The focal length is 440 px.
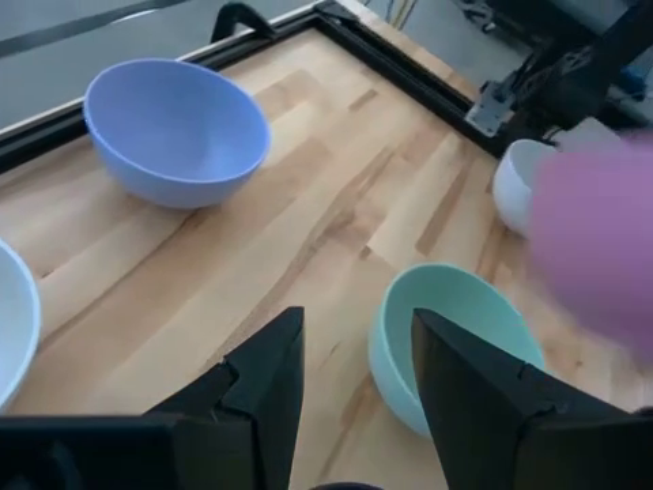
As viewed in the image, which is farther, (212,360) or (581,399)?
(212,360)

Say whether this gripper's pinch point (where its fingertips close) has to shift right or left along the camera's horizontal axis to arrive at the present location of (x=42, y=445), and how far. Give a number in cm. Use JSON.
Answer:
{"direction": "left", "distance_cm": 3.1}

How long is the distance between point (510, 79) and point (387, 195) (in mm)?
367

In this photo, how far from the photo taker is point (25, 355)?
0.733 feet

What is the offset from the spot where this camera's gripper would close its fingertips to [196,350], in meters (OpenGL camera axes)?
(-0.108, -0.061, -0.225)

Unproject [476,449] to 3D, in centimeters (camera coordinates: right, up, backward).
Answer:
(2.4, -3.3, -7.1)

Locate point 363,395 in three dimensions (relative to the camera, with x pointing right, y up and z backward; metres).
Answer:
(0.031, -0.125, -0.366)

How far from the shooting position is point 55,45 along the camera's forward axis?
150.7cm

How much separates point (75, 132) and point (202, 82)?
12.7cm

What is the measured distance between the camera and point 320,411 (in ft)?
1.125

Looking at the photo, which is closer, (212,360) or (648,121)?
(212,360)

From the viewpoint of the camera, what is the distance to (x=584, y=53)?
559 mm

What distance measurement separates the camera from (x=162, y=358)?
32.2cm

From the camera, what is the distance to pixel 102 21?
5.514ft

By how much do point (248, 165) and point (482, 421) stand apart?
0.352 meters

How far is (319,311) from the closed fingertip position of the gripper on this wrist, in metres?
0.291

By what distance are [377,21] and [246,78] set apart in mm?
335

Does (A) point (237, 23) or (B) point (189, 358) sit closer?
(B) point (189, 358)

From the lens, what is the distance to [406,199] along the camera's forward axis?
0.540 meters

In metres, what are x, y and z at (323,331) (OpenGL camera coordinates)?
(-0.003, -0.076, -0.387)

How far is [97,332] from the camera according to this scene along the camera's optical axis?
12.37 inches

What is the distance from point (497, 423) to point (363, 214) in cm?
43.6

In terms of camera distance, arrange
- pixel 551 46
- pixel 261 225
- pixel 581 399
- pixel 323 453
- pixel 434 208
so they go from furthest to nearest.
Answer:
pixel 551 46 > pixel 434 208 > pixel 261 225 > pixel 323 453 > pixel 581 399

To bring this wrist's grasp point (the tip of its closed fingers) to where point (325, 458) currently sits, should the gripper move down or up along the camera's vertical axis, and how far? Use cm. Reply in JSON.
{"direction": "down", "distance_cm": 13.8}

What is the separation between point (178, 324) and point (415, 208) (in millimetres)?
314

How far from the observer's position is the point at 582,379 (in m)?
0.473

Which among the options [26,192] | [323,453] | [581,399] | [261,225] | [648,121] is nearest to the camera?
[581,399]
